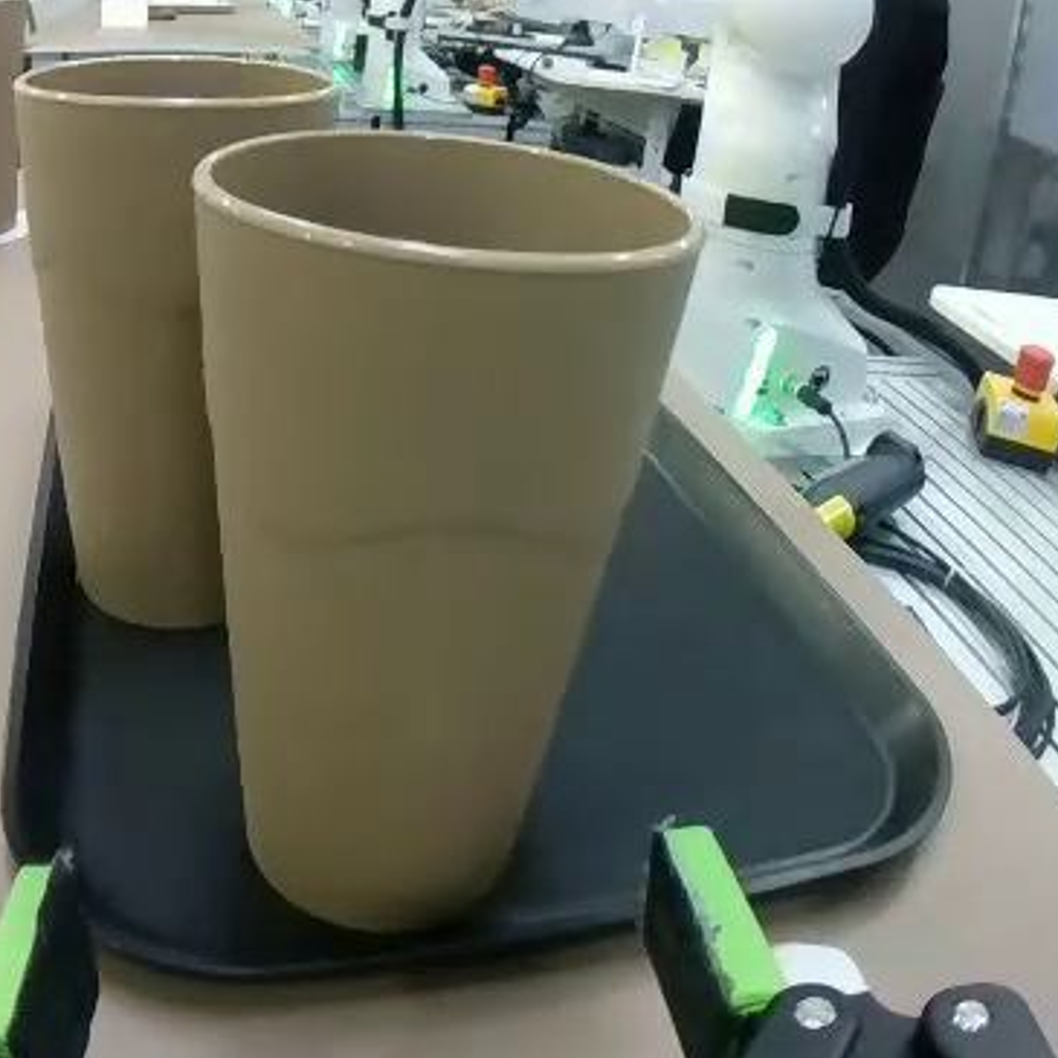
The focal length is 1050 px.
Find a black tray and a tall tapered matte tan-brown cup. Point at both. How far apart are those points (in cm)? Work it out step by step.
Black tray: at (737, 708), depth ≈ 30.4 cm
Tall tapered matte tan-brown cup: at (442, 317), depth ≈ 14.0 cm
Gap in the image plane ≈ 13.1 cm
Depth gap = 30.4 - 14.0 = 16.4 cm
Straight-line distance = √(gap in the image plane² + depth gap²) = √(13.1² + 16.4²) = 21.0 cm
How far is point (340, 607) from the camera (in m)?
0.17
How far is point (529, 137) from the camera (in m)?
2.23
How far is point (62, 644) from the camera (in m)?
0.30
